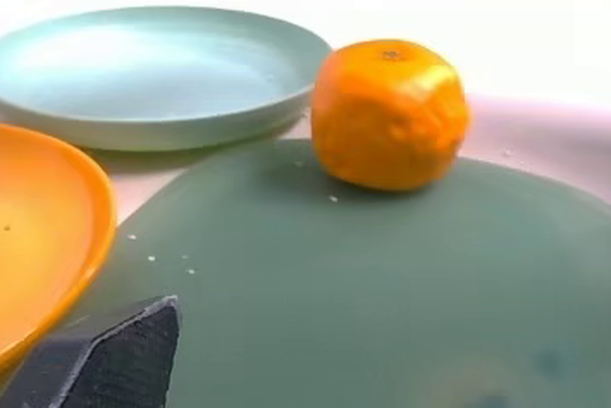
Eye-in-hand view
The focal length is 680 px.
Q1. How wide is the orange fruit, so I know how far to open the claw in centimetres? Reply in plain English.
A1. 6.6 cm or so.

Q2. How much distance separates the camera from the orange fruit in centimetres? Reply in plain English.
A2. About 26.7 cm.

